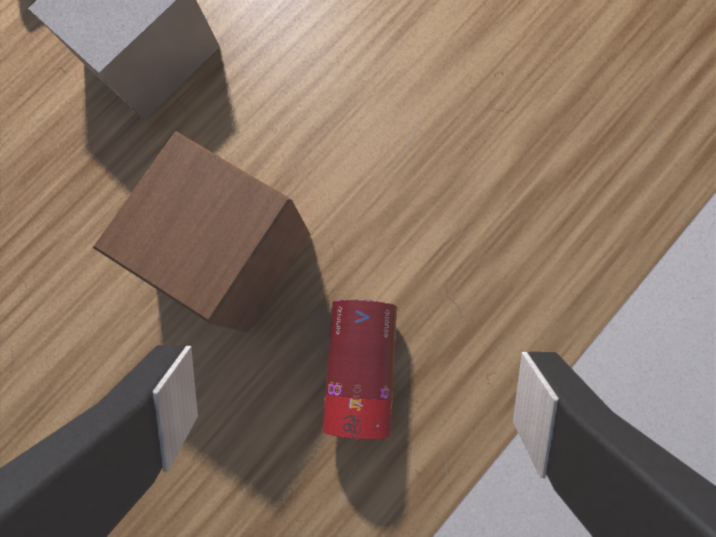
(1) What distance separates the battery @ (360,369) from the block @ (206,235)? Reply in plain English.
Solution: The actual distance between the battery @ (360,369) and the block @ (206,235) is close to 2.8 inches.
(2) does the block @ (206,235) sit closer to the lens than the point at (1,253) does
Solution: yes
(3) i need the depth for the battery @ (360,369)
Reply in plain English.
Solution: The battery @ (360,369) lies at roughly 7.1 inches from the camera.
(4) Compared with the point at (306,509), is the point at (133,170) closer to the camera?
Solution: no
(5) Checking: how far is the point at (681,253) from my camera right now? Reply in plain English.
Solution: The distance from the camera to the point at (681,253) is 8.3 inches.
